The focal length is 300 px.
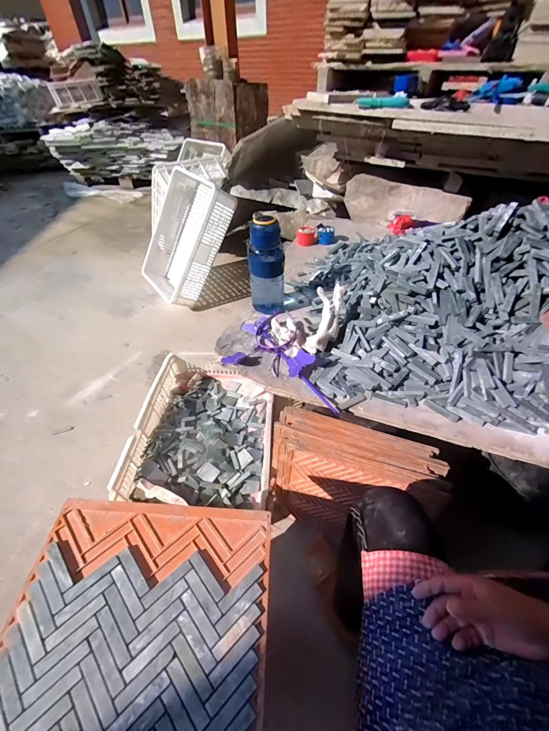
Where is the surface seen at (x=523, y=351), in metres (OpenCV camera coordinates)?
(0.472, -0.026, 0.577)

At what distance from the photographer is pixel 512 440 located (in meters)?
0.525

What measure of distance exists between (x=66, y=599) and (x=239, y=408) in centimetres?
76.4

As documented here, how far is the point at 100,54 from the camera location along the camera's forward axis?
1828mm

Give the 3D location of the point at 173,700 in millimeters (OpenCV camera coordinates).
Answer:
(-105, 348, 316)

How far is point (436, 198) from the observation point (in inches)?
46.71

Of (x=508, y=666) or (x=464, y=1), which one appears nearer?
(x=508, y=666)

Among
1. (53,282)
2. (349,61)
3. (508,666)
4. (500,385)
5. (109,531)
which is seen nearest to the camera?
(508,666)

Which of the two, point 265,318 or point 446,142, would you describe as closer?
point 265,318

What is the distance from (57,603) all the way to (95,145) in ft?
9.055

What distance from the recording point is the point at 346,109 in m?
0.866

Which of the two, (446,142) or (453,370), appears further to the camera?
(446,142)

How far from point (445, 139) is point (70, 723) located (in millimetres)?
1402

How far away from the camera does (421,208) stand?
3.902ft

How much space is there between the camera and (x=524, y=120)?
30.02 inches

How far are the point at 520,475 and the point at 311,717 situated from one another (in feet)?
2.383

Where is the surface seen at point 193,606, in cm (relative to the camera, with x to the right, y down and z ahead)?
(-9.8, 29.1, 36.8)

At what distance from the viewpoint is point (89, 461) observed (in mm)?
1003

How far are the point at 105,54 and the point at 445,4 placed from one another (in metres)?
2.080

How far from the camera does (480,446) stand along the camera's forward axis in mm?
526

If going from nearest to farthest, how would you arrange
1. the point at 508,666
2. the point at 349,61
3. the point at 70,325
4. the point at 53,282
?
the point at 508,666 → the point at 349,61 → the point at 70,325 → the point at 53,282

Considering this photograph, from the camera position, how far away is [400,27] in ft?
2.591

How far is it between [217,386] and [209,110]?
1.754 metres
